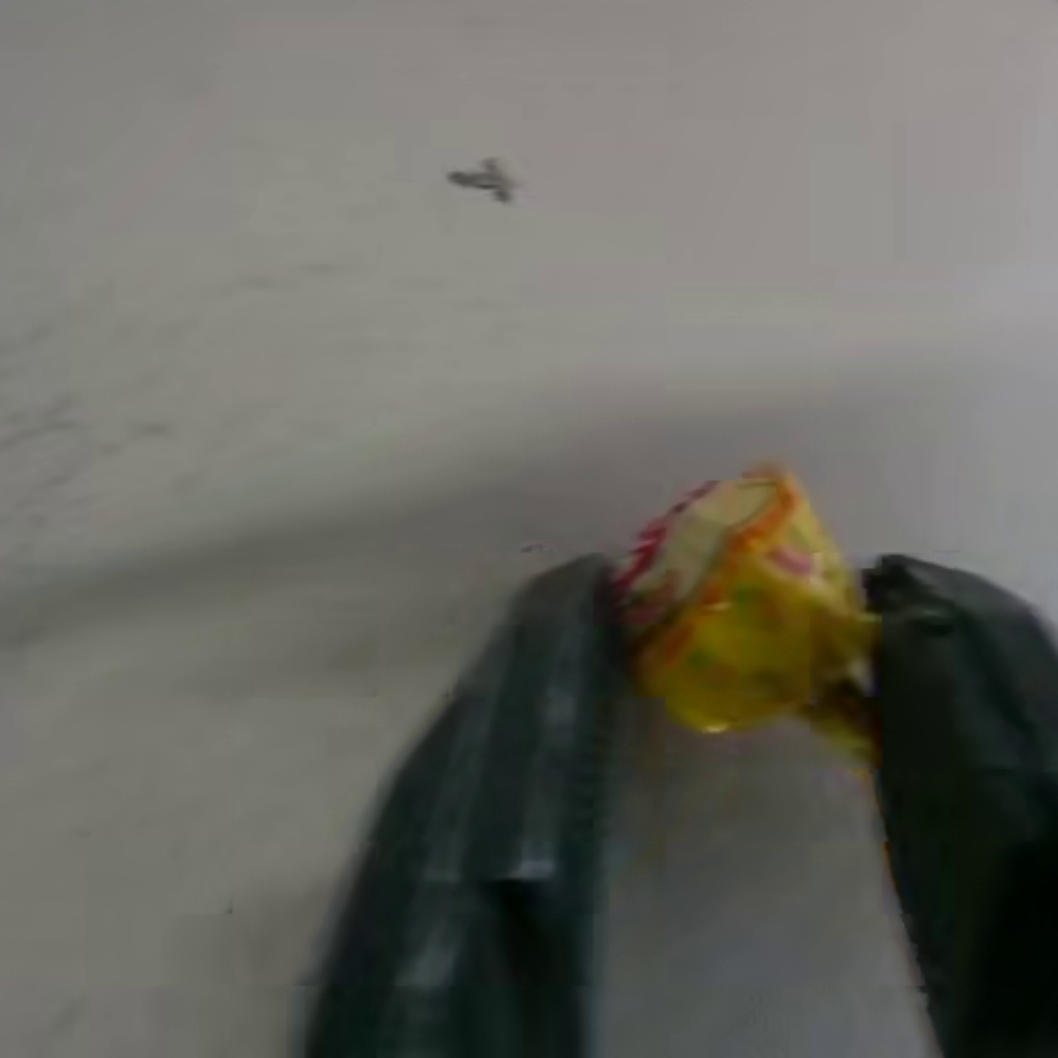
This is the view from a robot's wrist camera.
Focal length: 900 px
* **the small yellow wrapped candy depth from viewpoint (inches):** 3.5
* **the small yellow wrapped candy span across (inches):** 1.0
